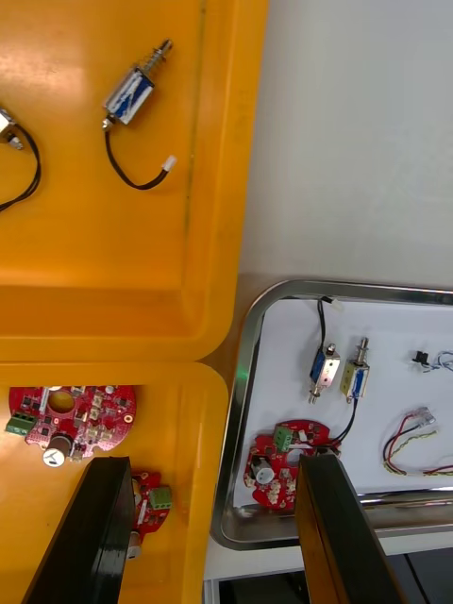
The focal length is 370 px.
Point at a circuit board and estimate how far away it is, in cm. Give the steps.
Location: (274, 451)
Endpoints: (259, 502), (302, 420)
Size in the image = √((302 − 259)² + (502 − 420)²) = 93 px
Physical size ≈ 8.6 cm
Distance = focal length × physical size ÷ size in the image = 370 × 8.6 ÷ 93 = 34.2 cm
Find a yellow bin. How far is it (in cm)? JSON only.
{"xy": [87, 260], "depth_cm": 24.7}
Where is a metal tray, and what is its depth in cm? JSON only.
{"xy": [427, 511], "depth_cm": 38.0}
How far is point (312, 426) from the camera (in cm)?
33.0
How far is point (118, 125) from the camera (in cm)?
22.4
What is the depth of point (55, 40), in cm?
20.4
